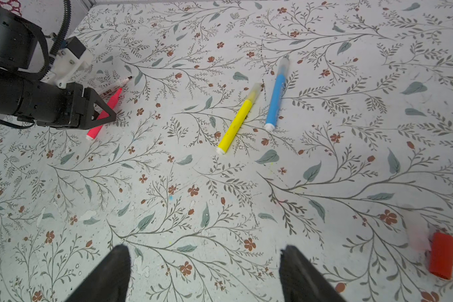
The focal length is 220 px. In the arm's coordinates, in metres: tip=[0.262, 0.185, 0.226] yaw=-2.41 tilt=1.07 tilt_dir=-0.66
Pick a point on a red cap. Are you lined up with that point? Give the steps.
Red cap: at (441, 258)
Where the gripper would land if lowered vertically: (257, 274)
Error right in the picture ~ 0.183 m
Error up in the picture ~ 0.011 m
Picture right, in the arm's axes = (cos(yaw), sin(yaw)) = (cos(-2.41), sin(-2.41)) = (-0.744, -0.668)
Picture up, in the arm's axes = (-sin(yaw), cos(yaw)) = (0.668, -0.744)
Move = error right * picture right + error up * picture up = 0.183 * (-0.744, -0.668) + 0.011 * (0.668, -0.744) = (-0.129, -0.130) m
Goal = tip + move = (0.262, 0.185) + (-0.129, -0.130) = (0.133, 0.055) m
Distance to move = sqrt((-0.129)**2 + (-0.130)**2) = 0.183 m
Lined up (within 0.02 m)? 0.183 >= 0.02, so no
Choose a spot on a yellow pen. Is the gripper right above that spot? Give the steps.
Yellow pen: at (237, 120)
Where the gripper would land if lowered vertically: (257, 274)
Error right in the picture ~ -0.003 m
Error up in the picture ~ 0.200 m
Picture right, in the arm's axes = (cos(yaw), sin(yaw)) = (cos(-2.41), sin(-2.41)) = (-0.744, -0.668)
Picture up, in the arm's axes = (-sin(yaw), cos(yaw)) = (0.668, -0.744)
Move = error right * picture right + error up * picture up = -0.003 * (-0.744, -0.668) + 0.200 * (0.668, -0.744) = (0.136, -0.147) m
Goal = tip + move = (0.262, 0.185) + (0.136, -0.147) = (0.398, 0.038) m
Distance to move = sqrt(0.136**2 + (-0.147)**2) = 0.200 m
Lined up (within 0.02 m)? 0.200 >= 0.02, so no
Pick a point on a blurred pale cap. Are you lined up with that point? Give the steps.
Blurred pale cap: at (416, 230)
Where the gripper would land if lowered vertically: (257, 274)
Error right in the picture ~ 0.179 m
Error up in the picture ~ 0.037 m
Picture right, in the arm's axes = (cos(yaw), sin(yaw)) = (cos(-2.41), sin(-2.41)) = (-0.744, -0.668)
Picture up, in the arm's axes = (-sin(yaw), cos(yaw)) = (0.668, -0.744)
Move = error right * picture right + error up * picture up = 0.179 * (-0.744, -0.668) + 0.037 * (0.668, -0.744) = (-0.108, -0.147) m
Goal = tip + move = (0.262, 0.185) + (-0.108, -0.147) = (0.154, 0.038) m
Distance to move = sqrt((-0.108)**2 + (-0.147)**2) = 0.182 m
Lined up (within 0.02 m)? 0.182 >= 0.02, so no
